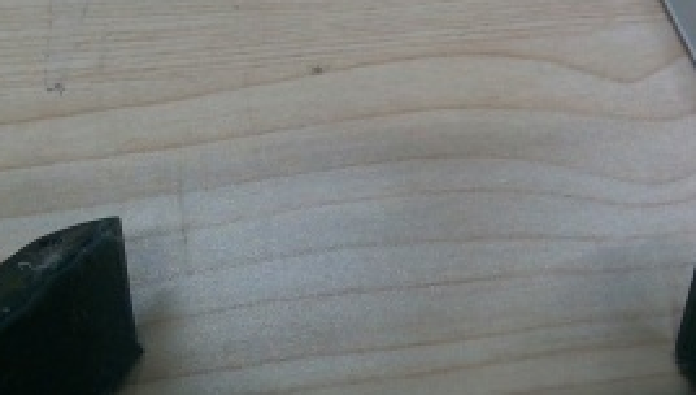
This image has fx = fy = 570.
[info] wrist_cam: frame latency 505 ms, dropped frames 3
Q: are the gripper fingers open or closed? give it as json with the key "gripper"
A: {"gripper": "open"}
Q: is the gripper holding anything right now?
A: no, there's nothing between the gripper's fingers.
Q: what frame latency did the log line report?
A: the log reported a frame latency of 505 ms.
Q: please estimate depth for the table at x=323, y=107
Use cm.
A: 11.7 cm
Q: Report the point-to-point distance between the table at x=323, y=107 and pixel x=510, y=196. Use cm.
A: 4.2 cm
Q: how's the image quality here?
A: a bit blurry and grainy
